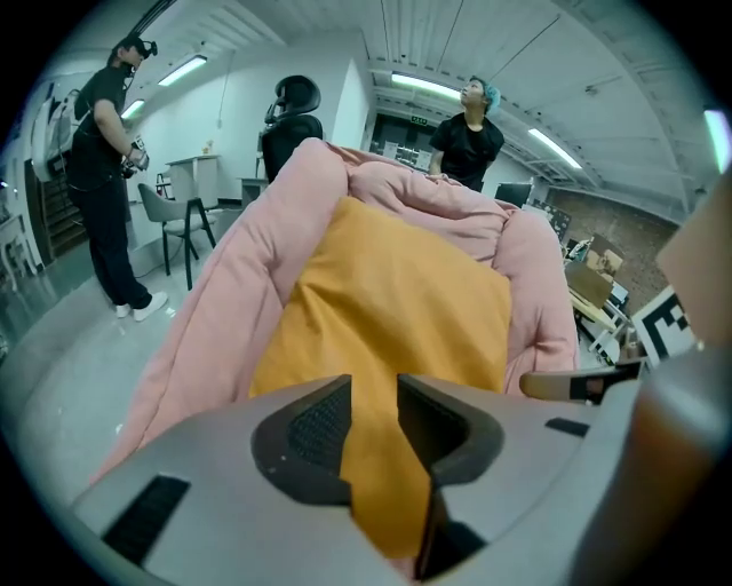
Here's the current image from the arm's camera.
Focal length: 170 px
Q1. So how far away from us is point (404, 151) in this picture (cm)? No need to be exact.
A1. It's 330 cm away.

